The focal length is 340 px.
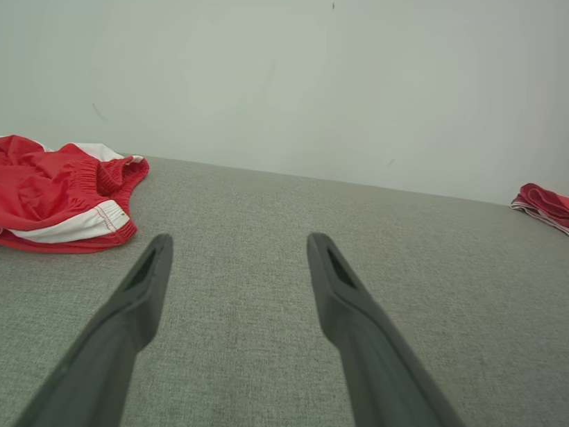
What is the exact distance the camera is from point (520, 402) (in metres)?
0.216

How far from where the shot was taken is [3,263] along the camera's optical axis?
0.222 metres

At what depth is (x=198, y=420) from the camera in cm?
16.4

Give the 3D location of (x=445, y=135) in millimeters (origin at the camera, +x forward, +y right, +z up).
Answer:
(678, 301, 148)

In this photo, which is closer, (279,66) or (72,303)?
(72,303)

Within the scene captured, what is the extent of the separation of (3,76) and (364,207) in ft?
2.193

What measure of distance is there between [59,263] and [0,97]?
549 millimetres

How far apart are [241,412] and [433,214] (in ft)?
1.143

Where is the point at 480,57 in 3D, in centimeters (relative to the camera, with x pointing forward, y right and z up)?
(62.4, 33.5, 26.7)

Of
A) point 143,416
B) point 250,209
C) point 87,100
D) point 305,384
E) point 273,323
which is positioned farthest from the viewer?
point 87,100

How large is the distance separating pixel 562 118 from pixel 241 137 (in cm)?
60.3

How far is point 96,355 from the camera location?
0.197 feet

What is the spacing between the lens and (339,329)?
82 millimetres

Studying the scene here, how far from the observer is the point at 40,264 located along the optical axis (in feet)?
0.747

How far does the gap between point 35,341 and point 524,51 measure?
80.2 cm

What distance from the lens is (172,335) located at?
0.662ft

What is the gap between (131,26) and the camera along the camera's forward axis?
545mm

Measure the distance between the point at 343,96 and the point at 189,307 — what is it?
0.520 meters

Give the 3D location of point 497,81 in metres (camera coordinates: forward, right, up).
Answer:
(0.643, 0.376, 0.233)

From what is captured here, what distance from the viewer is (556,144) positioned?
704 millimetres

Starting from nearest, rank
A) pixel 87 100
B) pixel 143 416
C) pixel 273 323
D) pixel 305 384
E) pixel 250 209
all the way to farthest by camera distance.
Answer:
pixel 143 416 < pixel 305 384 < pixel 273 323 < pixel 250 209 < pixel 87 100

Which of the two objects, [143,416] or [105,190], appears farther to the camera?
[105,190]

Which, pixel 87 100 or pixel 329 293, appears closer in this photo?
pixel 329 293
